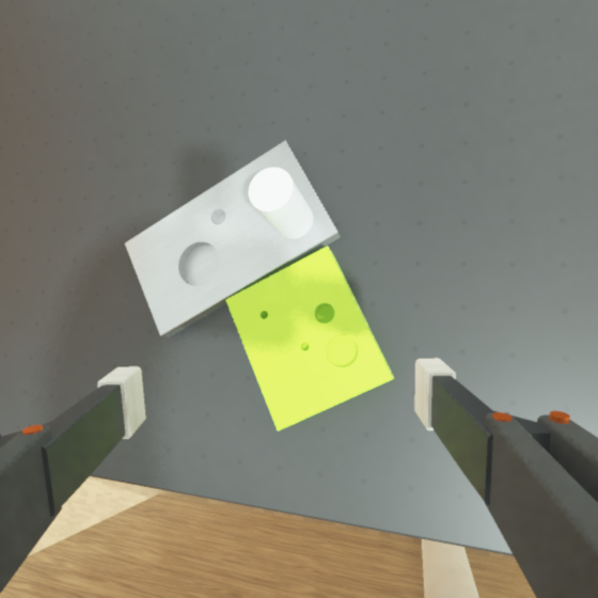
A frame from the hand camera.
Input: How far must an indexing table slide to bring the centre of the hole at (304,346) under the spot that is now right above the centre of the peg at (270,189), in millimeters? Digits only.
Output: 96
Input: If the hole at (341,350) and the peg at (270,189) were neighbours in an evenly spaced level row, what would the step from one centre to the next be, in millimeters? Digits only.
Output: 105
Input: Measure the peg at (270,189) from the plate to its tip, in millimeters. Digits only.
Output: 54
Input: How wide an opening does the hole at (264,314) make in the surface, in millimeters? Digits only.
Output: 6
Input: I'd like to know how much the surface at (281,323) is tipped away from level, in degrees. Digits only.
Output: 0
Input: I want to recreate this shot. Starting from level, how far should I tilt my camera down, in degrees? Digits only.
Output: 71
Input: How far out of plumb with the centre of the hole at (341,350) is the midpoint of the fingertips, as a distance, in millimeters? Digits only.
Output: 22
